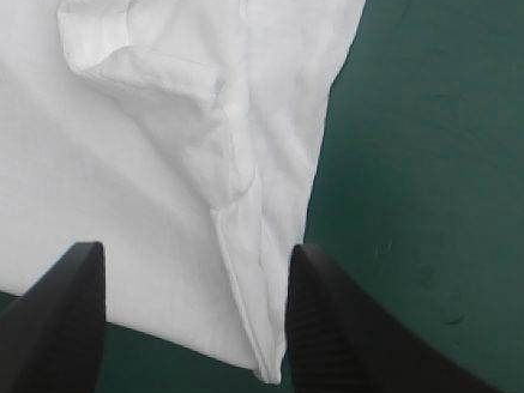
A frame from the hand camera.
How far ahead of the fingertips is the cloth seen at (59, 59), measured along the gripper's pointing direction? Use millimetres. No need to be exact. Answer: 203 mm
For the cloth seen at (59, 59), what's the left/right correction for the gripper? Use millimetres. No need to be exact. Answer: left 70 mm
